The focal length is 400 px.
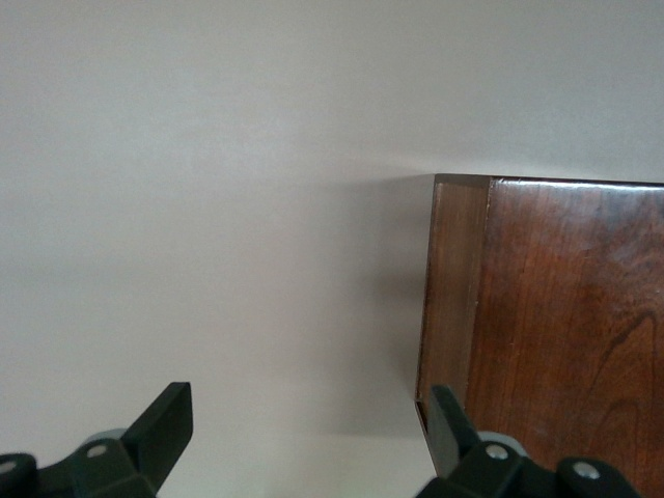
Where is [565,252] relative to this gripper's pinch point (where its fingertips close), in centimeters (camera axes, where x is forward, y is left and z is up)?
(19.2, -21.6, 6.3)

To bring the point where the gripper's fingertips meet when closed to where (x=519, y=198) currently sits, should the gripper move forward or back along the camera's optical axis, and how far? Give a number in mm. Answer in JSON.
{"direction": "forward", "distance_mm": 183}

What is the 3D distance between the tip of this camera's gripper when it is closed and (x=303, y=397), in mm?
486

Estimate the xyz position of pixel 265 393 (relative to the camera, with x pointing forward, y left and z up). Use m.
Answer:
(0.621, 0.109, -0.217)

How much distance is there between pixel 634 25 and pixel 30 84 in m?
0.801

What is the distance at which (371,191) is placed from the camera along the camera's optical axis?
0.561 metres

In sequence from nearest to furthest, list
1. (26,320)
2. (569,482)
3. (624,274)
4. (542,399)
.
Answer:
(569,482) < (624,274) < (542,399) < (26,320)

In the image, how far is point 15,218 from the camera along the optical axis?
576 mm

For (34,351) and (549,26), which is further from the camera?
(34,351)

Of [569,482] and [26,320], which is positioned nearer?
[569,482]

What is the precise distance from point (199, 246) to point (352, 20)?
0.370 meters

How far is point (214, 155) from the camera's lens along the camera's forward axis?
555 millimetres

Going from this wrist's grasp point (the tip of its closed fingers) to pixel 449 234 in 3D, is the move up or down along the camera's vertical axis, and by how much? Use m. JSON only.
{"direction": "up", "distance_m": 0.084}

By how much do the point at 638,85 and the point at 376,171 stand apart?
363 mm

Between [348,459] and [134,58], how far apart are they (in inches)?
26.20

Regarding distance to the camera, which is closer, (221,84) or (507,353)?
(507,353)

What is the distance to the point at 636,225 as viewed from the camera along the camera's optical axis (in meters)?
0.350

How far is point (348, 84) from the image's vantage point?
53.5 cm

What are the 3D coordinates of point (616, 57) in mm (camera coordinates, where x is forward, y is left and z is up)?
(522, -369, 257)

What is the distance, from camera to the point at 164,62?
1.750 feet

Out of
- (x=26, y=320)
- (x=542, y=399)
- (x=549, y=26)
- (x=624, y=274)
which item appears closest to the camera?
(x=624, y=274)

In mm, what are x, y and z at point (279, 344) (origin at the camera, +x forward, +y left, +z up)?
(606, 84, -138)

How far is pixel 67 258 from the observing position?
1.925 feet

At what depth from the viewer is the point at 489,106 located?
0.536 m

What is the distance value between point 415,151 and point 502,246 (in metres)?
0.238

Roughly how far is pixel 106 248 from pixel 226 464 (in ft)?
1.273

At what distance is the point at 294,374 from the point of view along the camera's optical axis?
24.18 inches
